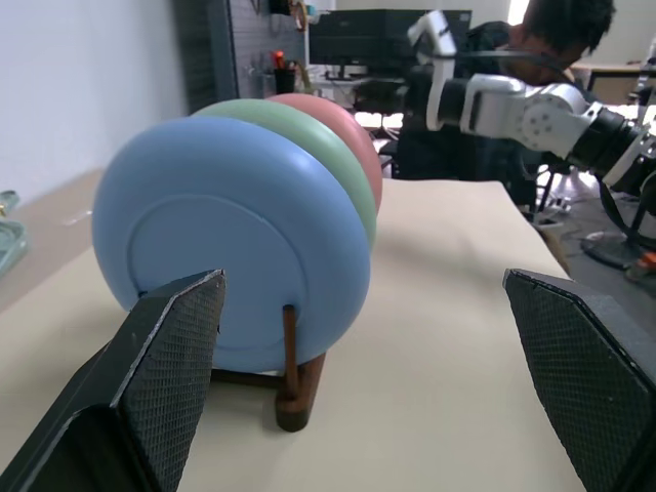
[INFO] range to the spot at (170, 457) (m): 0.068
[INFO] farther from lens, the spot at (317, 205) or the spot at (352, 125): spot at (352, 125)
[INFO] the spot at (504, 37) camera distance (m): 0.991
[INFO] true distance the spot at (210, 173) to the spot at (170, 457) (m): 0.170
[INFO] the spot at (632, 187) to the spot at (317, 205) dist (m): 0.345
